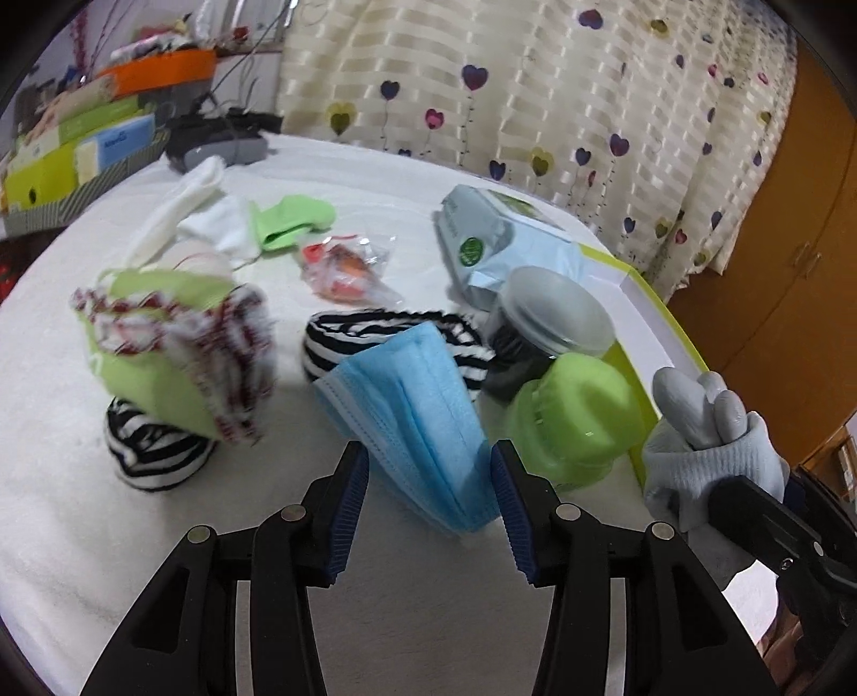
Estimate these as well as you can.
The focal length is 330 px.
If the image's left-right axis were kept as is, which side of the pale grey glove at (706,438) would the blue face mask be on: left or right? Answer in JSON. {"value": "left"}
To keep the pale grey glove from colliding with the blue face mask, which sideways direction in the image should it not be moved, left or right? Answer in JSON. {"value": "left"}
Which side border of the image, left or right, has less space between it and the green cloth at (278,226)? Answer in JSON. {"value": "left"}
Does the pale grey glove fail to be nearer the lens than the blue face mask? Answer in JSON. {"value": "no"}
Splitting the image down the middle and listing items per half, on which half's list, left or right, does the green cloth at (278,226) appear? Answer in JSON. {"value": "left"}
